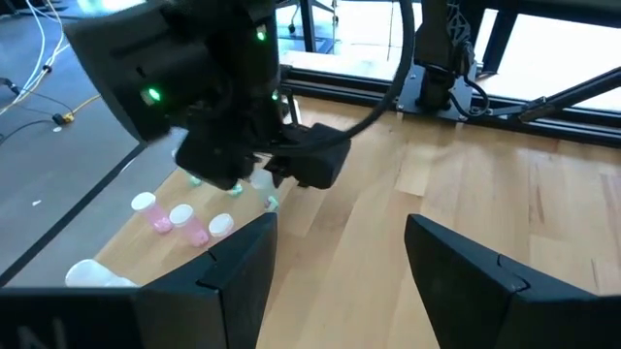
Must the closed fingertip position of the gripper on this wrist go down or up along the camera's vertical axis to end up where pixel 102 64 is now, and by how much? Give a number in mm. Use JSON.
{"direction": "up", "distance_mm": 84}

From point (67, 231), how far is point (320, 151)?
1.810 m

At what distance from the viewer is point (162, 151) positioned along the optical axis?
191.3 cm

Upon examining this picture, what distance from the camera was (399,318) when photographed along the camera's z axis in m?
0.363

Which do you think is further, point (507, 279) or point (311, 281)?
point (311, 281)

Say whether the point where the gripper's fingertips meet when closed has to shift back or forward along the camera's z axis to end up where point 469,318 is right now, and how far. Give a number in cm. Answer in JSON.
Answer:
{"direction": "back", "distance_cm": 3.9}

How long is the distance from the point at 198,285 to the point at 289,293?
357mm

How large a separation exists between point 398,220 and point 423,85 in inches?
10.52

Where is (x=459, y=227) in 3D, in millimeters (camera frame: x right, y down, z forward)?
(203, 69, 434)

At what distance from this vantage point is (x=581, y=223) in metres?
0.420

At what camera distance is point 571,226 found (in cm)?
41.8

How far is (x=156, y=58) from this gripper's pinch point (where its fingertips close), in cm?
16.4

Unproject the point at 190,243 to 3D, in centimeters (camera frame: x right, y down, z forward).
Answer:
(-15.8, 8.6, 40.3)

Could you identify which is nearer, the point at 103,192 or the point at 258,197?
the point at 258,197

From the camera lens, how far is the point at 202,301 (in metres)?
0.055

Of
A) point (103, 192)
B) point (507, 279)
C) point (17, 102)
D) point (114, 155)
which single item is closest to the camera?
point (507, 279)

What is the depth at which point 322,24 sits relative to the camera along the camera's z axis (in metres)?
2.843

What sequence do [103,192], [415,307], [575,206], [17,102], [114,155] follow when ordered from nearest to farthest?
[415,307] → [575,206] → [103,192] → [114,155] → [17,102]

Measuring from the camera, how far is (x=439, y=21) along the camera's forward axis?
17.95 inches

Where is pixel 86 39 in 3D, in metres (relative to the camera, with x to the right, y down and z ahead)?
(-0.126, -0.077, 0.173)

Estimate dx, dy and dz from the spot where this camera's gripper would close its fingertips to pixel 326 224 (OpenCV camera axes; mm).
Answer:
(9, 49, 349)

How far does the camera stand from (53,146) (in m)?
2.043

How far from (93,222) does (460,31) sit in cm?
180.0

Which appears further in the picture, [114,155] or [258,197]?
[114,155]

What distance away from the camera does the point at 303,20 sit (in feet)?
7.656

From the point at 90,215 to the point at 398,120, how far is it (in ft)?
5.559

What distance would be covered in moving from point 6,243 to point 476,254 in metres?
2.167
